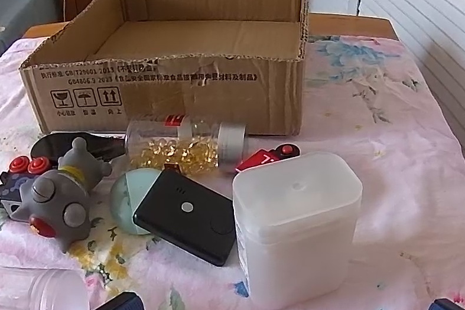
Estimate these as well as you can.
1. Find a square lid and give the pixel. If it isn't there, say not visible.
(296, 227)
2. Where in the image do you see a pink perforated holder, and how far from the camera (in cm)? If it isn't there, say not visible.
not visible
